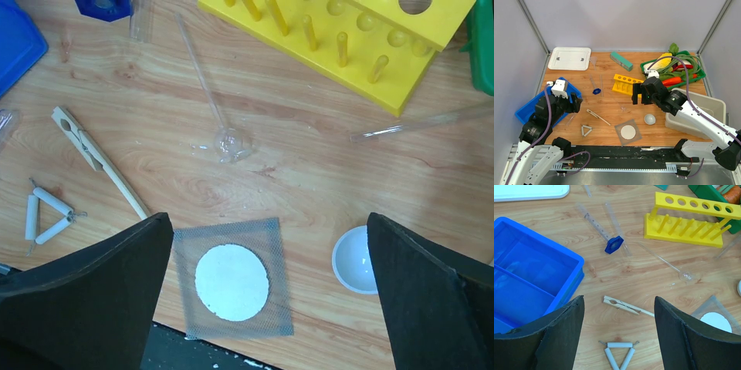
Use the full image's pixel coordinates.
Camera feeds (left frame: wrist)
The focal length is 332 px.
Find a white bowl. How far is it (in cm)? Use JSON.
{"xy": [352, 260], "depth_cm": 31.6}
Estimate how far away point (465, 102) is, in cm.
30.1
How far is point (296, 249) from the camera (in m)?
0.34
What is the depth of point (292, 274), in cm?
34.6
